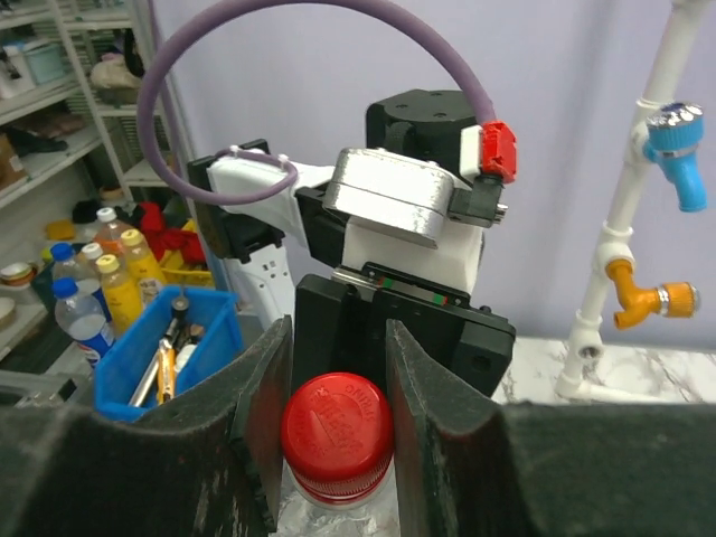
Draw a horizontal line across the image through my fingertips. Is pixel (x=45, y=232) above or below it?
above
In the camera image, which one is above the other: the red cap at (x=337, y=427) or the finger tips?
the finger tips
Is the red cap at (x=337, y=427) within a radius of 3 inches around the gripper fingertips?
yes
